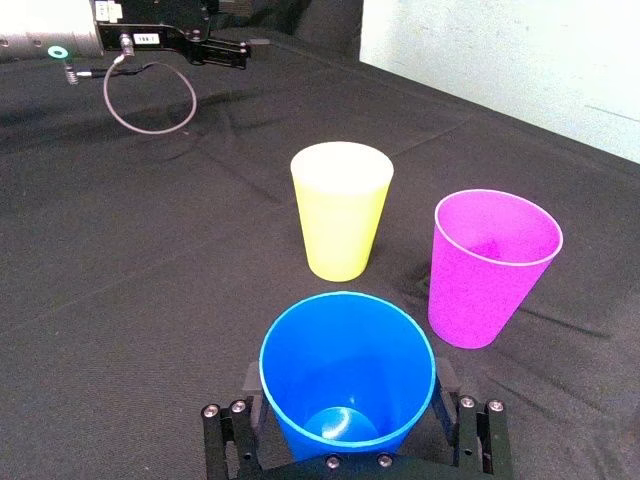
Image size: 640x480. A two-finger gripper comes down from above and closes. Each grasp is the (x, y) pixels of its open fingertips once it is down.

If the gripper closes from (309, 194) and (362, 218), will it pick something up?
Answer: No

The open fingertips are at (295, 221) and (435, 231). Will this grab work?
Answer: No

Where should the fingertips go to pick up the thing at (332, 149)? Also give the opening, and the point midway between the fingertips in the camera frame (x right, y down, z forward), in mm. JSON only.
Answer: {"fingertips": [[277, 199], [402, 205]], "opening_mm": 84, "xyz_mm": [11, -30, 264]}

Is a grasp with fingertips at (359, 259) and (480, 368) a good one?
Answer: No

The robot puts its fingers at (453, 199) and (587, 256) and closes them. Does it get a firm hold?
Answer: No

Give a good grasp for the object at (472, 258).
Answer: [[410, 237], [561, 291]]

